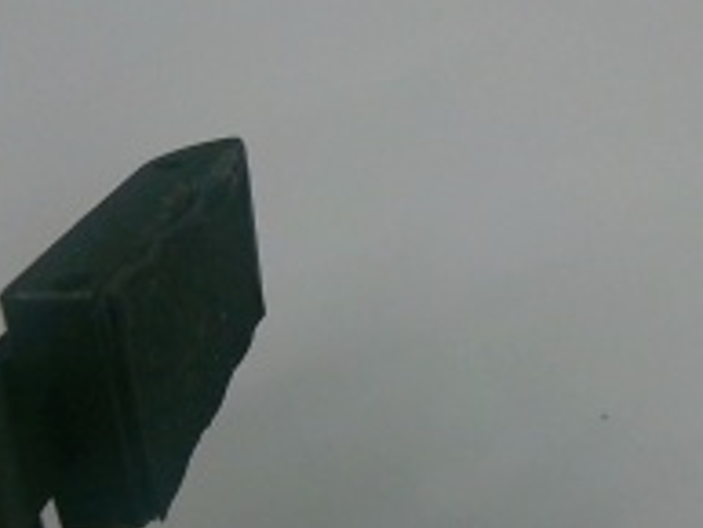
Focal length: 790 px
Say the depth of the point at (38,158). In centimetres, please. 21.9
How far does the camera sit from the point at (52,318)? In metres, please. 0.075
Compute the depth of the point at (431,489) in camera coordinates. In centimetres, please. 17.0
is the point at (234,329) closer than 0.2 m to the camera yep
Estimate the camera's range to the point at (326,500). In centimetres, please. 16.9
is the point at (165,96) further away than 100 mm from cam yep
